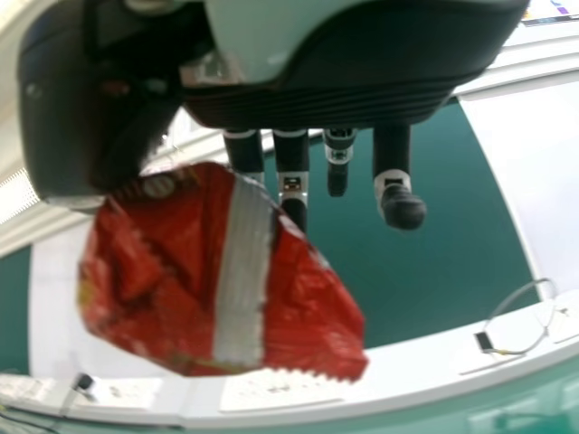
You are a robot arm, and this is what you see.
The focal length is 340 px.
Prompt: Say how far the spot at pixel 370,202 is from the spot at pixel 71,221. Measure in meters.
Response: About 0.754 m

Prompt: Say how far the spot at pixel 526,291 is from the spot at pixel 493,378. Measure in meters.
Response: About 0.155 m

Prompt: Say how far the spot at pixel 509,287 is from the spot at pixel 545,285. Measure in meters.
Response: About 0.061 m

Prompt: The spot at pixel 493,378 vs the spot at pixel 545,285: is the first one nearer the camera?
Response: Yes

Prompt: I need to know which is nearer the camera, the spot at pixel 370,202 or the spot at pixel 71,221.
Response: The spot at pixel 370,202

